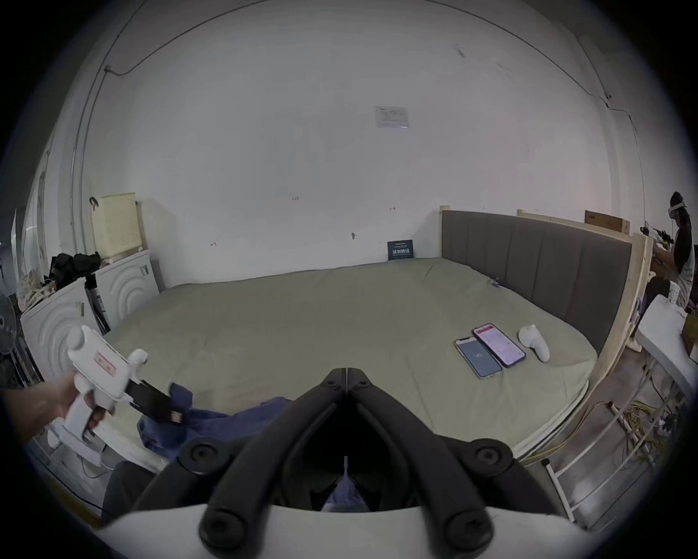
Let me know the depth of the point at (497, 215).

approximately 69.9 cm

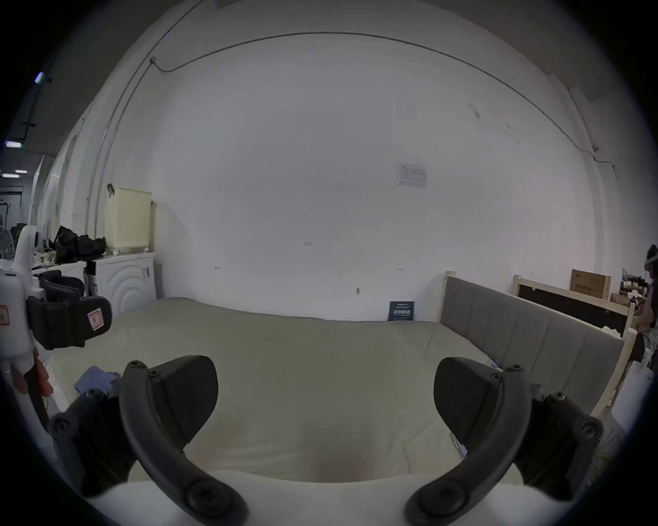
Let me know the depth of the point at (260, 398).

approximately 46.5 cm

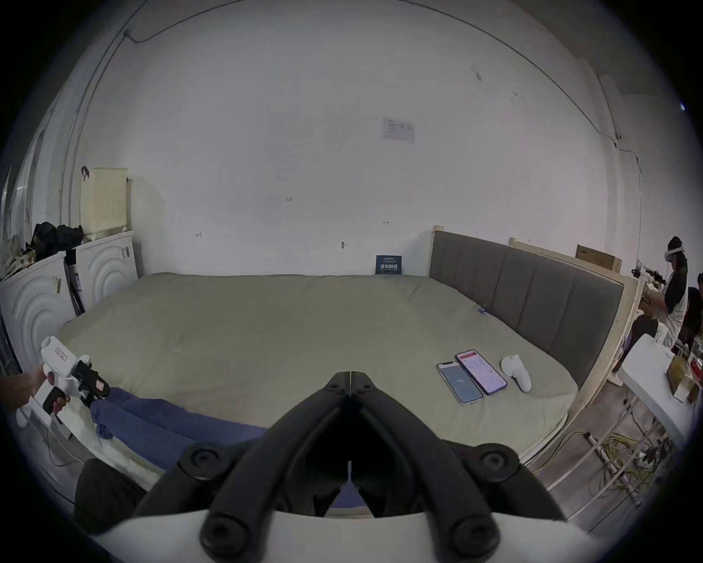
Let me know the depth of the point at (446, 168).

approximately 122.5 cm

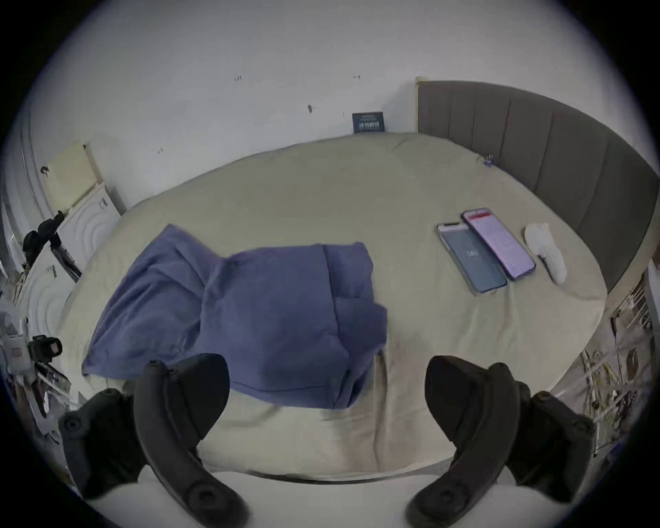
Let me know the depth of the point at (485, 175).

approximately 38.1 cm

